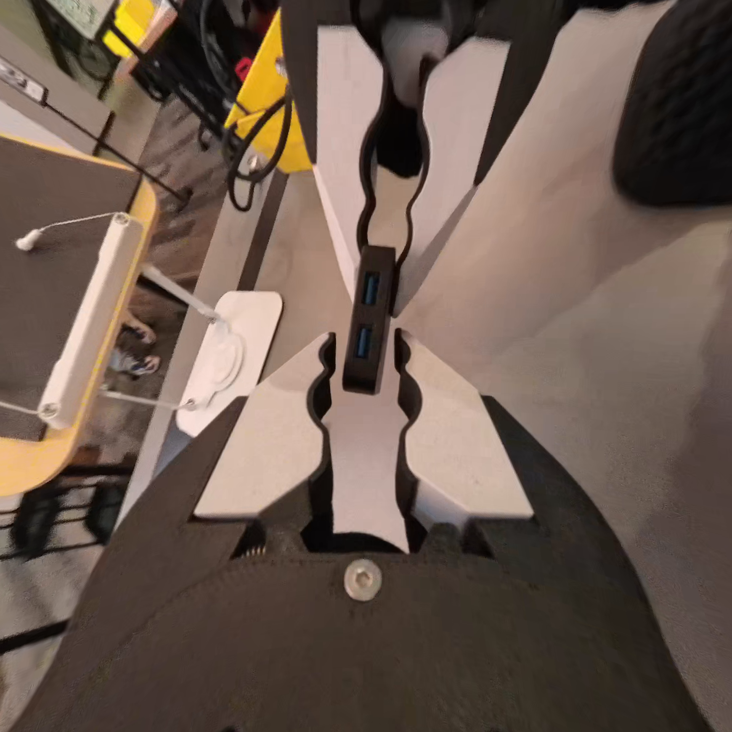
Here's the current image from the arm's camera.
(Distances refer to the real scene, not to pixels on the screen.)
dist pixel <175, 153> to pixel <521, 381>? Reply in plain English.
Around 4.27 meters.

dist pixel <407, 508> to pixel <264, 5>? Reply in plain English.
Around 3.64 meters.

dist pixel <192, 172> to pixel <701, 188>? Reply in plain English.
Around 3.55 meters.

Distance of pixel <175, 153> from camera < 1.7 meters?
no

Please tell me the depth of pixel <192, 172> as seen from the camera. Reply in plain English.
The camera is 2.79 meters from pixel <192, 172>.

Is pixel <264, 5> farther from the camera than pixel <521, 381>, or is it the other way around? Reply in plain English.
pixel <264, 5>

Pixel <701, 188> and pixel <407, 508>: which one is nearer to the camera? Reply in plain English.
pixel <407, 508>

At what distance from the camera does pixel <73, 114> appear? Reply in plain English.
Maybe 4.99 meters.

